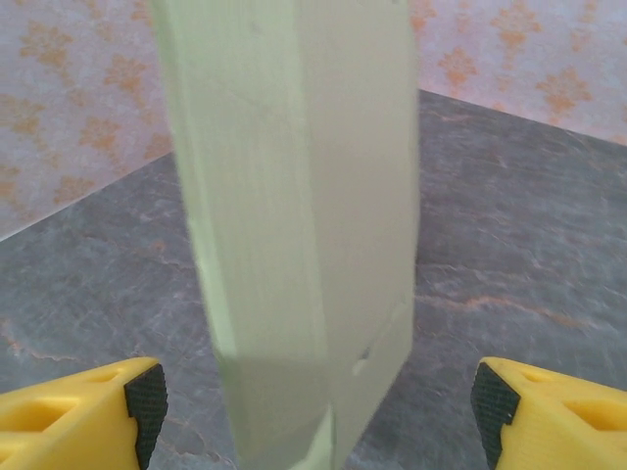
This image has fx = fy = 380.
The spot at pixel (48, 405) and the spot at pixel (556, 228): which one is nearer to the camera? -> The spot at pixel (48, 405).
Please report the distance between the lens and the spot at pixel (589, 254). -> Roughly 31.8 cm.
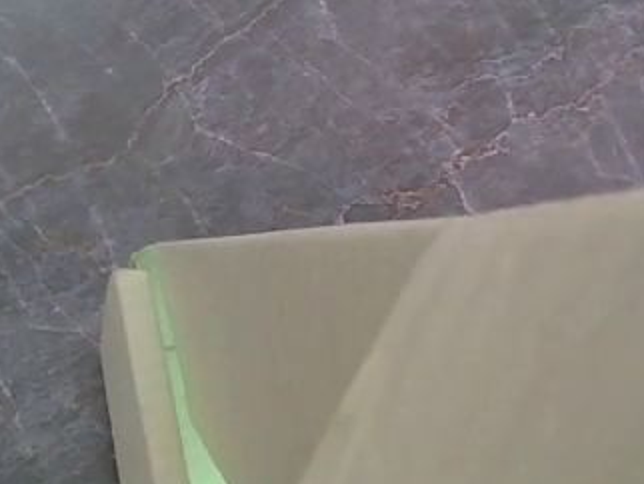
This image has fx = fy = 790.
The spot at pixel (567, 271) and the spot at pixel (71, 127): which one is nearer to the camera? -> The spot at pixel (567, 271).
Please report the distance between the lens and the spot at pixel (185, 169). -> Roughly 19.2 cm.
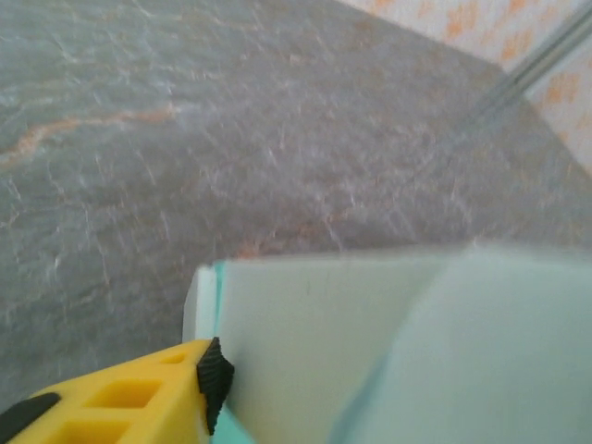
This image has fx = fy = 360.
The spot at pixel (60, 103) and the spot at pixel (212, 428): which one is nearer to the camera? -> The spot at pixel (212, 428).
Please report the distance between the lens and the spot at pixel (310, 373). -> Roughly 7.7 cm.
